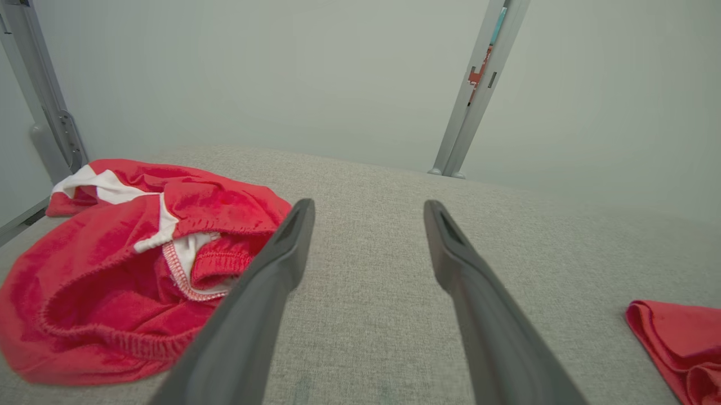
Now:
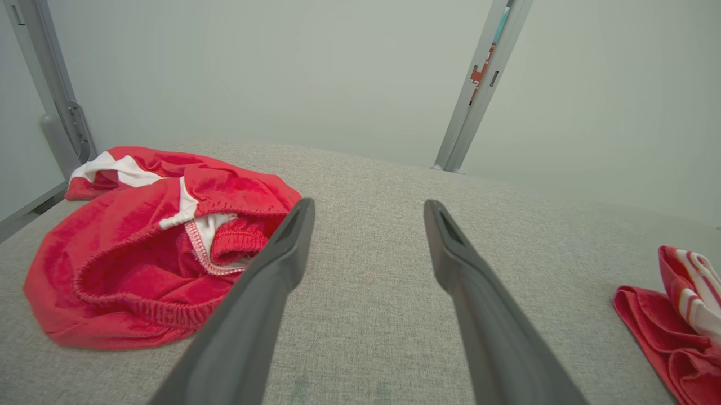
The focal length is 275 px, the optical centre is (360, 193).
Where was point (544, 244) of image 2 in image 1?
[549, 254]
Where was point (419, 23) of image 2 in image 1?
[414, 25]
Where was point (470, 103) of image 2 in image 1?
[468, 105]
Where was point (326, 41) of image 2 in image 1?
[320, 45]
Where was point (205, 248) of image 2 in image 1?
[184, 273]
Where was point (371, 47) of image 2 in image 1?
[366, 50]
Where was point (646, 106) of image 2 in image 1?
[647, 105]
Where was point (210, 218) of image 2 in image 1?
[191, 239]
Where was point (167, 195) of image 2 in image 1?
[145, 213]
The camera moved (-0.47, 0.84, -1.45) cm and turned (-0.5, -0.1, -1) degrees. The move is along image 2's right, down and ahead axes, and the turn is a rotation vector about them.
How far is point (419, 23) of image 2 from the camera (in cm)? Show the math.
In image 1: (414, 25)
Lens distortion: small
Corrected for the turn = (414, 25) rotated by (0.5, 0.1, 1) degrees = (418, 23)
Parallax in x = 418 - 419 = -1 px, too small to triangulate
Depth by eye ≈ 56.9 cm
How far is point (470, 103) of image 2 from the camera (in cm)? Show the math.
In image 1: (468, 105)
Lens distortion: small
Corrected for the turn = (468, 105) rotated by (0.5, 0.1, 1) degrees = (470, 104)
Parallax in y = 104 - 103 = 1 px, too small to triangulate
Depth by eye ≈ 66.4 cm
